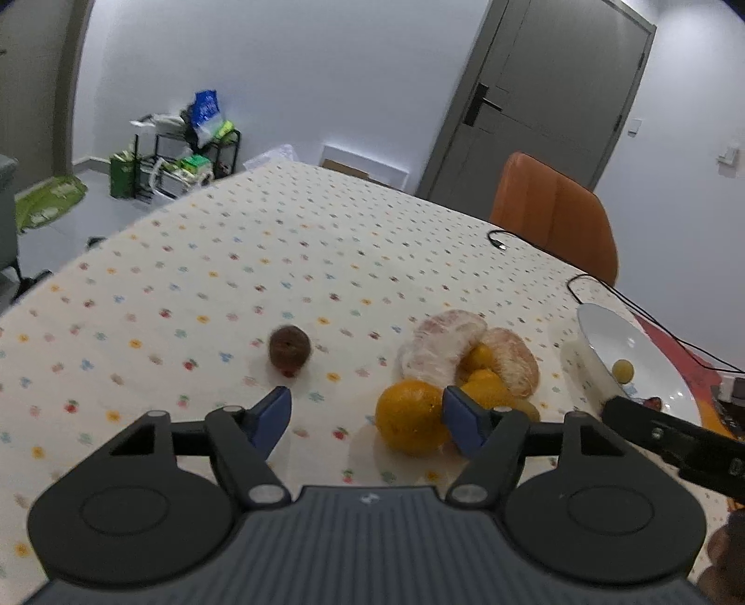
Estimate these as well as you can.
Operator: Is the wrinkled brown round fruit at (291, 349) skinnier than 10 millimeters?
[A] No
[B] Yes
Robot: [A] No
Operator: Taking the round yellow-brown fruit at (409, 425) as the reference, is the white plate at (609, 334) closer or farther from the camera's point of view?
[A] closer
[B] farther
Robot: [B] farther
Operator: For the white plate at (609, 334), the stationary target, which direction must the round yellow-brown fruit at (409, 425) be moved horizontally in the image?
[A] left
[B] right
Robot: [B] right
Operator: Okay, so there's the wrinkled brown round fruit at (291, 349). Is the white plate at (609, 334) farther from the camera than that, or closer?
[A] farther
[B] closer
Robot: [A] farther
Operator: Versus the white plate at (609, 334), is the wrinkled brown round fruit at (291, 349) further right or further left in the image?
[A] right
[B] left
Robot: [B] left
